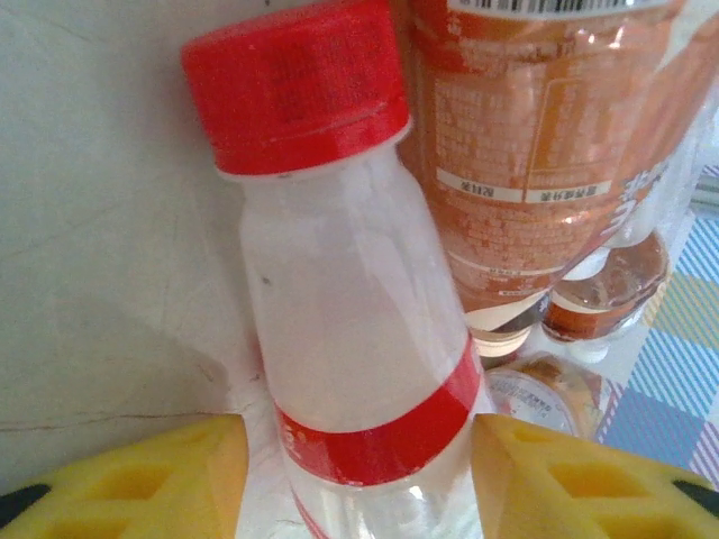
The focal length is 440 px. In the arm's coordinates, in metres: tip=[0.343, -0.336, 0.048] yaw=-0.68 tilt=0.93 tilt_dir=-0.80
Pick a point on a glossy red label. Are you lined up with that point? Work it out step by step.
Glossy red label: at (378, 455)
Where the gripper would land if lowered straight down: (356, 437)
Error right in the image ≈ -0.006 m, ignoring height (the point only appears right of the landing spot because of the viewpoint)
Error up in the image ≈ 0.008 m, ignoring height (the point only appears below the landing spot because of the viewpoint)
Image right, in the arm's axes = (cos(yaw), sin(yaw)) = (cos(-0.68), sin(-0.68)) = (0.778, -0.629)
Image up, in the arm's axes = (-sin(yaw), cos(yaw)) = (0.629, 0.778)
Move = error right × image right + error up × image up = -0.006 × (0.778, -0.629) + 0.008 × (0.629, 0.778) = (0.000, 0.010) m
Goal = tip + move = (0.343, -0.336) + (0.000, 0.010) = (0.343, -0.326) m
Length of the move = √(0.000² + 0.010²) = 0.010 m
Lined up (within 0.02 m)? 0.010 < 0.02, so yes
